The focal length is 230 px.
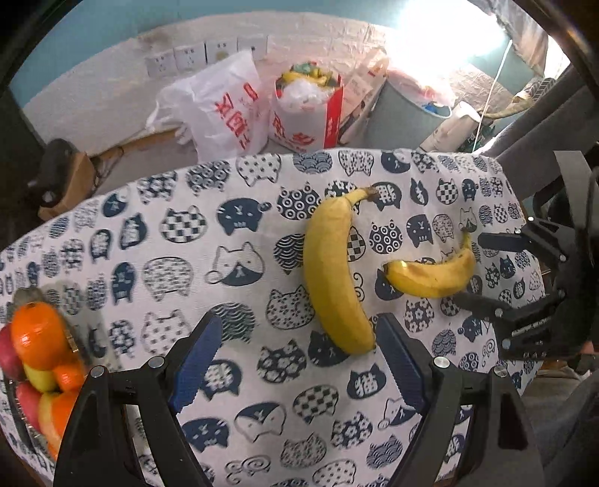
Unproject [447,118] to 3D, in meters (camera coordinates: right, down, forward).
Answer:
(0.448, -0.402, 0.492)

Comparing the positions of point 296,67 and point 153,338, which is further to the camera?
point 296,67

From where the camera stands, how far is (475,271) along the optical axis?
0.238 m

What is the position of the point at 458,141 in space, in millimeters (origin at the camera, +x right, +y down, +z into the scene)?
(701, -487, 739)

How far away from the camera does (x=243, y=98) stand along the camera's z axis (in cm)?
48.2

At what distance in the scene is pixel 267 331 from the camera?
0.580 feet

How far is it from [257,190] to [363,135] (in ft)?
2.290

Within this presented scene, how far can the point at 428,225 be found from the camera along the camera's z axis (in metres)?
0.233

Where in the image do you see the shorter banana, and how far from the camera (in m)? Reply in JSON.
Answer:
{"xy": [430, 275], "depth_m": 0.192}

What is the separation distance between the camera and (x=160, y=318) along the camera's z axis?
0.151 m

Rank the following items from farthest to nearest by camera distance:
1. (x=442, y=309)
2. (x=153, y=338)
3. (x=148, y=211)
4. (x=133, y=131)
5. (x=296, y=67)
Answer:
(x=133, y=131) > (x=296, y=67) > (x=442, y=309) > (x=148, y=211) > (x=153, y=338)

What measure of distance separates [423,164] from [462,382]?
0.259 metres

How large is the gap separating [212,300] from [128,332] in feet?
0.267

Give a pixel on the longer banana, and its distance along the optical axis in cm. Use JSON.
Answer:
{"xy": [334, 273], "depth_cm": 17.3}

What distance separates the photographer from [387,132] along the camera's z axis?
0.637 m

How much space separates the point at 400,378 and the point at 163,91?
65.0 cm

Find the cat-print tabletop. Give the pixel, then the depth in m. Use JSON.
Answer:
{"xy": [187, 232], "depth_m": 0.181}

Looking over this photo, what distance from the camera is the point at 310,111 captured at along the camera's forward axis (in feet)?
1.478

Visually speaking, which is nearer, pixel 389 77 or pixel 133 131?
pixel 389 77

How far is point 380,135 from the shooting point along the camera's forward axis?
66.6cm
